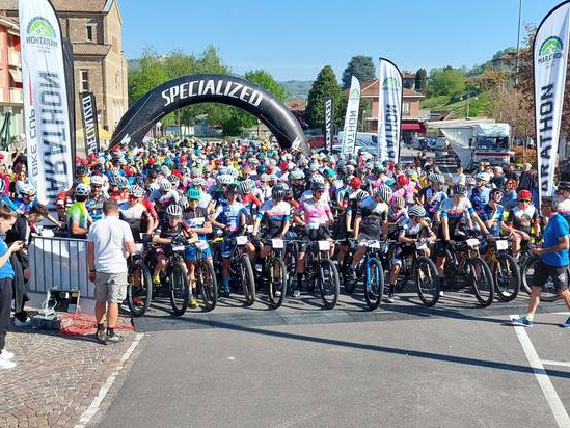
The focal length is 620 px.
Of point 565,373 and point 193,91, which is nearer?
point 565,373

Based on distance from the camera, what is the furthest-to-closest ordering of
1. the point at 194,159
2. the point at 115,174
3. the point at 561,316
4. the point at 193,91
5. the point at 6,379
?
the point at 193,91 > the point at 194,159 > the point at 115,174 > the point at 561,316 > the point at 6,379

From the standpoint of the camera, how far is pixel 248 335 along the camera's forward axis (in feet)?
24.8

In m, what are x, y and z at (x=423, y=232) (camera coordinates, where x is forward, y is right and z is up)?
(9.14, 2.04, -0.27)

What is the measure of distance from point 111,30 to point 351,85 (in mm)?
50264

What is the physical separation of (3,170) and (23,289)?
9.07m

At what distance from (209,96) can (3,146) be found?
32.0 ft

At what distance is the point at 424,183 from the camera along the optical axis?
16028mm

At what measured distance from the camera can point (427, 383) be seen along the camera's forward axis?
602 cm

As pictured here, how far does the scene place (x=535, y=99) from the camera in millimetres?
11379

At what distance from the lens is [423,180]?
16716 millimetres

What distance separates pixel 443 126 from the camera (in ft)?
150

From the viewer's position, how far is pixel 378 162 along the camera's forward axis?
1573cm

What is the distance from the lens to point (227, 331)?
7.65m

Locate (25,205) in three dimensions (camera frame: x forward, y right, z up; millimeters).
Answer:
(9488, -3976, 135)

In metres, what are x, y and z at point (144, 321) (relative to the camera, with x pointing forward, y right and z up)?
(8.06, -1.83, -1.40)

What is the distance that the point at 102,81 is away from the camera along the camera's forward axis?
65.3m

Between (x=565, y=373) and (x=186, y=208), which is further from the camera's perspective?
(x=186, y=208)

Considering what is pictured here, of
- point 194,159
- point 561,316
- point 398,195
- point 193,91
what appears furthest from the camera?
point 193,91

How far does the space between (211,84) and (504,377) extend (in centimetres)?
2119

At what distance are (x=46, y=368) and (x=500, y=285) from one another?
6.60 m

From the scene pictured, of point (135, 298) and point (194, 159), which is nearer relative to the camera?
point (135, 298)

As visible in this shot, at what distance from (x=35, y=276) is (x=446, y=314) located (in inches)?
225
